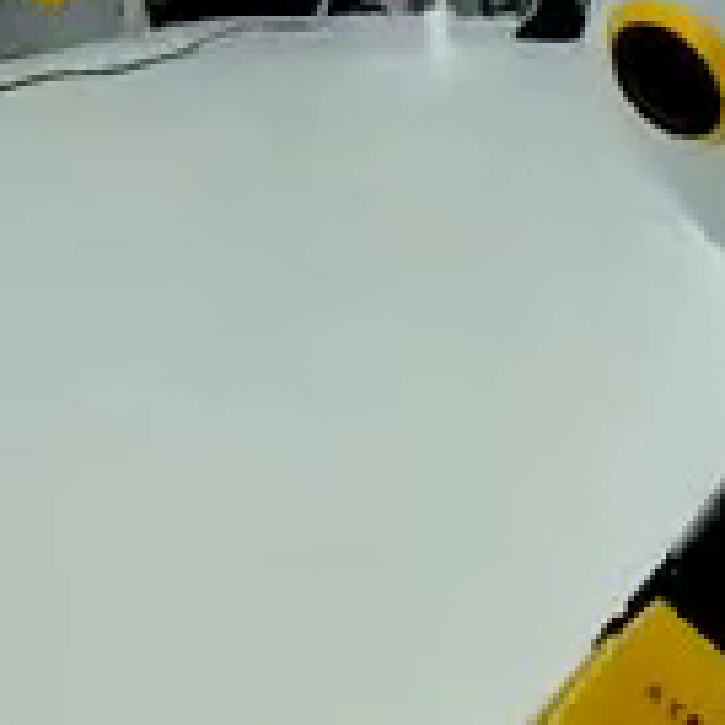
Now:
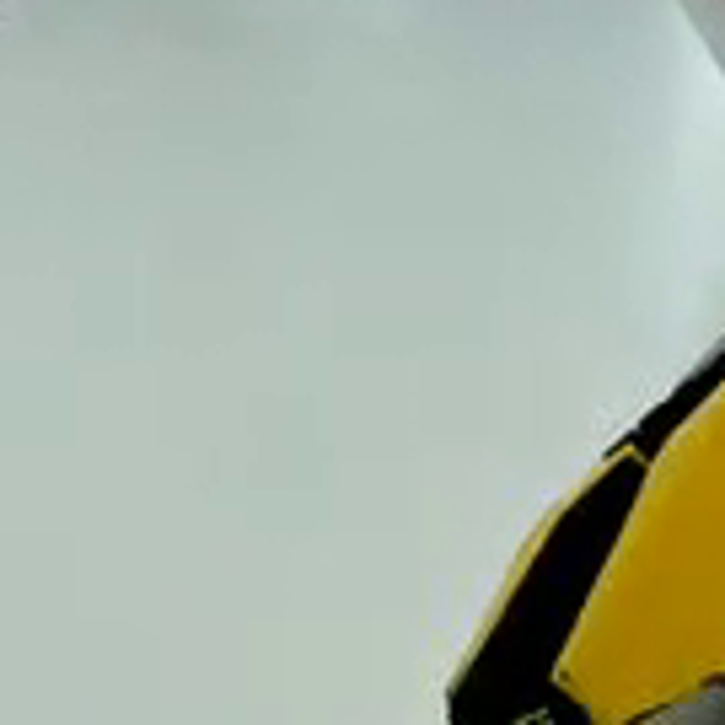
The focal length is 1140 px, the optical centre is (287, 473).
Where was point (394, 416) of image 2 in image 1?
[460, 497]
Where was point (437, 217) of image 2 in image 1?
[496, 307]
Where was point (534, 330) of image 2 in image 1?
[590, 414]
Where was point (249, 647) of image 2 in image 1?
[330, 710]
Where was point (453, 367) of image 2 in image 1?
[514, 451]
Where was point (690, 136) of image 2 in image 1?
out of view
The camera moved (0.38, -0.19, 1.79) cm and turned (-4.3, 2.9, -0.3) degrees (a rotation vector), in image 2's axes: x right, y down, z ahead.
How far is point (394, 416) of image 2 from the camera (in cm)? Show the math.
Match in image 1: (460, 497)
Lens distortion: small
Corrected for the turn = (460, 497) rotated by (4.3, -2.9, 0.3) degrees = (402, 412)
Disparity in x = 402 - 394 = 8 px, too small to triangulate
Estimated depth ≈ 27.8 cm
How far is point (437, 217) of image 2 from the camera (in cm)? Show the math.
Match in image 1: (496, 307)
Lens distortion: small
Corrected for the turn = (496, 307) rotated by (4.3, -2.9, 0.3) degrees = (440, 221)
Disparity in y = 221 - 217 = 4 px, too small to triangulate
Estimated depth ≈ 40.2 cm
